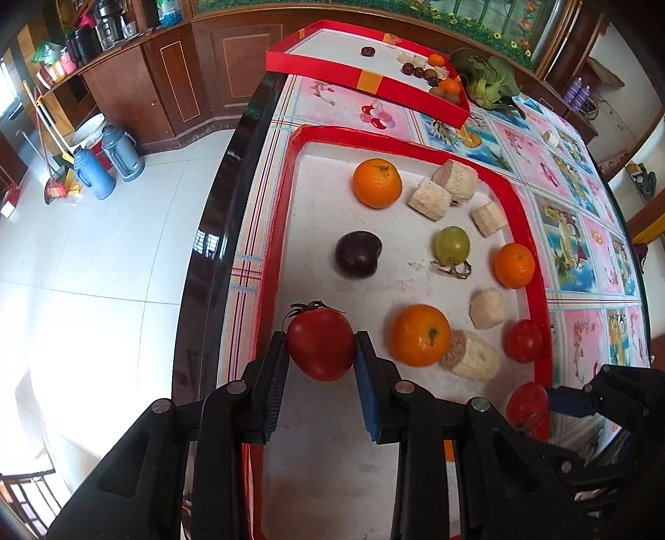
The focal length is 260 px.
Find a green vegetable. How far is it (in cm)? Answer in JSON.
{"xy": [483, 92], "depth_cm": 26.2}
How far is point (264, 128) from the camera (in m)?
0.207
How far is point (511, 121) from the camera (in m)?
0.297
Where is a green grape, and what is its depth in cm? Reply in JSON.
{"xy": [451, 244], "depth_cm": 15.3}
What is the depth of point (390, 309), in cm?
15.5
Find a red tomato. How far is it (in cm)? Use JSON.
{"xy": [319, 334], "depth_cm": 10.7}
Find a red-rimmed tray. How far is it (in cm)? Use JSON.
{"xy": [373, 74], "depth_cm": 22.2}
